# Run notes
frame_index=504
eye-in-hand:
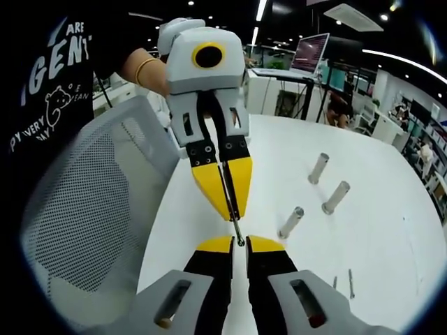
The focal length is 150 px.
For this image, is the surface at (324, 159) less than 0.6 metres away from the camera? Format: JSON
{"estimate": true}

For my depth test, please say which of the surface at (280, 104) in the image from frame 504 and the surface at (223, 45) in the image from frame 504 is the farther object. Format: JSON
{"estimate": "surface at (280, 104) in the image from frame 504"}

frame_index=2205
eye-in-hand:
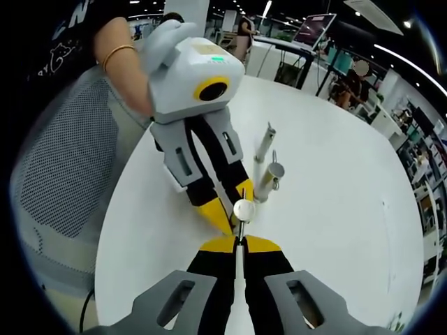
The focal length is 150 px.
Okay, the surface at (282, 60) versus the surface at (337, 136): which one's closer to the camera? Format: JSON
{"estimate": "surface at (337, 136)"}

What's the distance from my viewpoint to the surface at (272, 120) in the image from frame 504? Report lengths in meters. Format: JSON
{"estimate_m": 0.492}

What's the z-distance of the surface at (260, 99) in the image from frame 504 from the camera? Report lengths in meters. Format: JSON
{"estimate_m": 1.813}

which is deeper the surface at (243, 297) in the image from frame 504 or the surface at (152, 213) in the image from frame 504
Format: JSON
{"estimate": "surface at (152, 213) in the image from frame 504"}

